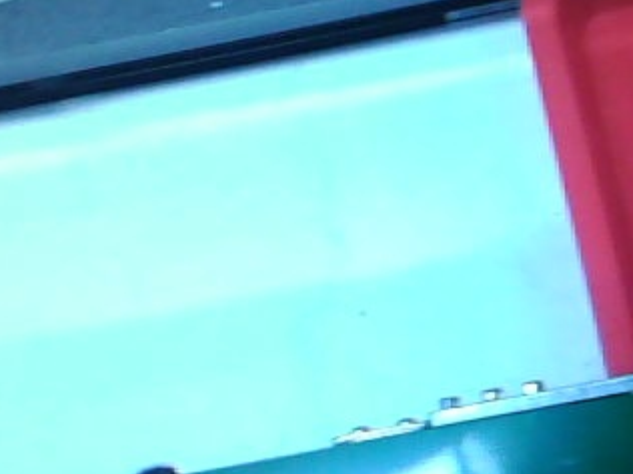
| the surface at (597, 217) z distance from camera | 35.2 cm. |
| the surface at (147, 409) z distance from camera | 40.7 cm. |
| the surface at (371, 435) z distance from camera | 31.5 cm. |
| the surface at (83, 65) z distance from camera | 42.7 cm. |
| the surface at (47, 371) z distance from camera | 42.1 cm. |
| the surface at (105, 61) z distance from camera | 42.9 cm. |
